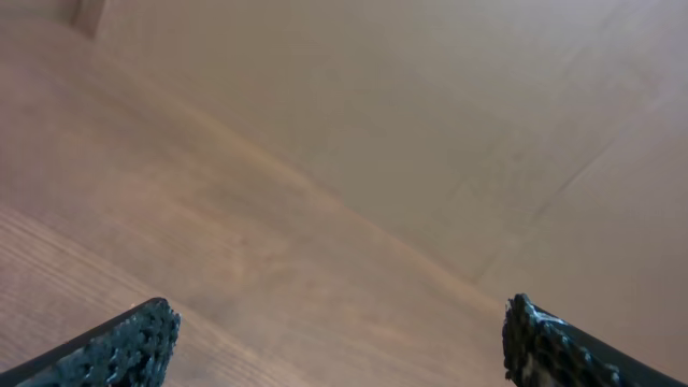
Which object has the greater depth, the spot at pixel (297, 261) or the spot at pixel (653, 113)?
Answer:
The spot at pixel (653, 113)
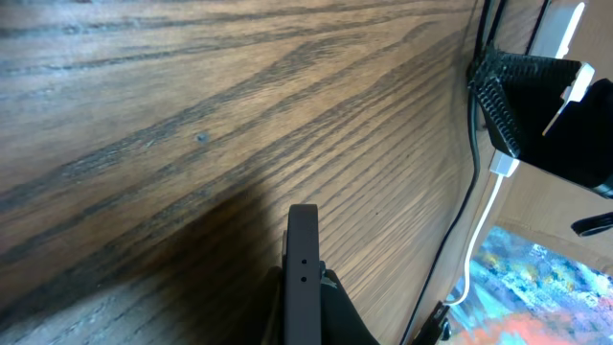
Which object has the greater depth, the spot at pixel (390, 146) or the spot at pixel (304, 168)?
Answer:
The spot at pixel (390, 146)
